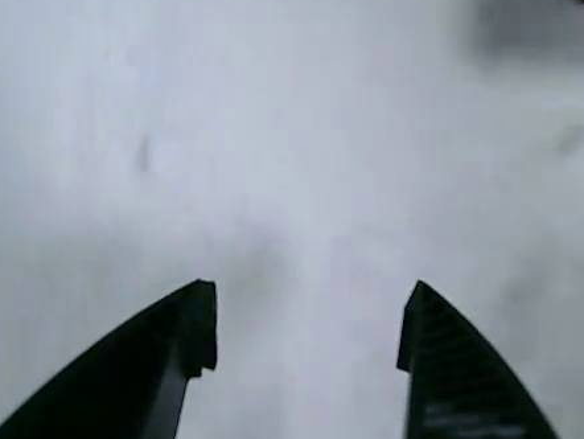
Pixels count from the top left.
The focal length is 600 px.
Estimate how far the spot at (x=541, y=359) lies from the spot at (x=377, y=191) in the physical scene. About 6.1 centimeters, straight-line.
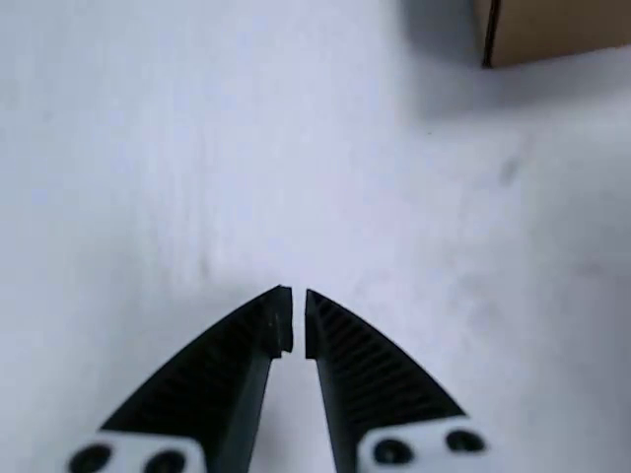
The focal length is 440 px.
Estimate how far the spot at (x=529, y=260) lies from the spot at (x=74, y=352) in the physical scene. About 18.4 centimeters, straight-line.
